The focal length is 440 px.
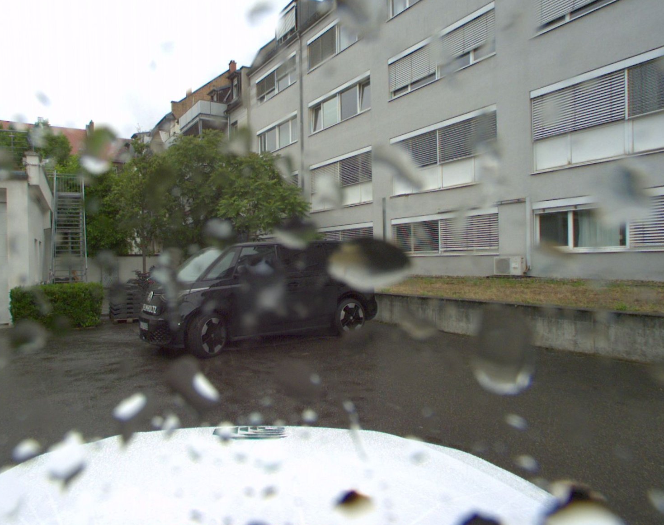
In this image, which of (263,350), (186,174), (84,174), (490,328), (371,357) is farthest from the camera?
(84,174)

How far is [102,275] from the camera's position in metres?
20.6

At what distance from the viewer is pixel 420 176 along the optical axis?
663 inches

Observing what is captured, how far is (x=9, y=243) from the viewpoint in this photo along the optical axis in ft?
33.0

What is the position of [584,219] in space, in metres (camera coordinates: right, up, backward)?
(6.39, 1.12, -13.12)

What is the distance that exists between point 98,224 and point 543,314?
64.8 feet

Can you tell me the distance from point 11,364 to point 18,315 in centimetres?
110

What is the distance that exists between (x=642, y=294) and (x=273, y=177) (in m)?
15.6

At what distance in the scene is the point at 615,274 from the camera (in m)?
12.3

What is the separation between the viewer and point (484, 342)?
8137mm

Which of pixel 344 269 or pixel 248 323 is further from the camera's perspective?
pixel 344 269

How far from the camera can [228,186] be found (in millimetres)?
19006

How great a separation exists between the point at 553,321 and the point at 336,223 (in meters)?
13.3

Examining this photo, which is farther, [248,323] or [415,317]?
[415,317]

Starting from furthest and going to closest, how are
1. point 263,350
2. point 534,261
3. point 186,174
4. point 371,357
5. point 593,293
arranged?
1. point 186,174
2. point 534,261
3. point 593,293
4. point 263,350
5. point 371,357

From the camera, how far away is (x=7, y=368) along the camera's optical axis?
33.5ft

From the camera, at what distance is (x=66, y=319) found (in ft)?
30.0

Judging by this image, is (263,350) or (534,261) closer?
(263,350)

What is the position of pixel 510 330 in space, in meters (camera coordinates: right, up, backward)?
(2.87, -1.13, -8.17)

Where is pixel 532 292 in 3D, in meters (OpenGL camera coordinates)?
(3.83, -0.58, -9.76)

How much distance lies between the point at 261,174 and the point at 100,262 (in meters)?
9.82

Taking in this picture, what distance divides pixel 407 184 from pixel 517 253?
4.90m

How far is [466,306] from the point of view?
879 cm
